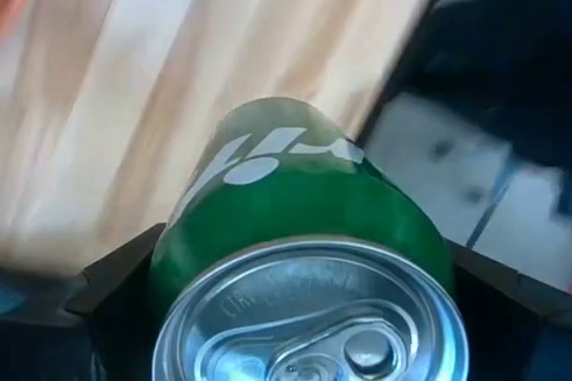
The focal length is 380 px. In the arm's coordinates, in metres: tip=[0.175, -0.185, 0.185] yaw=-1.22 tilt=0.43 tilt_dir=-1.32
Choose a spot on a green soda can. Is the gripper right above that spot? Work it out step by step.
Green soda can: at (304, 213)
Going straight down, the gripper lands at: (289, 240)
Offset right in the picture ≈ -0.015 m (as if seen from straight overhead; perspective puts the point's pixel right of the landing spot)
Offset up in the picture ≈ 0.028 m
Picture right, in the arm's axes = (cos(yaw), sin(yaw)) = (cos(-1.22), sin(-1.22)) = (0.344, -0.939)
Picture up, in the arm's axes = (-sin(yaw), cos(yaw)) = (0.939, 0.344)
Move = offset right · picture right + offset up · picture up = -0.015 · (0.344, -0.939) + 0.028 · (0.939, 0.344) = (0.021, 0.024) m
Goal = tip + move = (0.175, -0.185) + (0.021, 0.024) = (0.196, -0.161) m
Distance to move = √(0.021² + 0.024²) = 0.032 m
Lined up (within 0.02 m)? 0.032 ≥ 0.02, so no
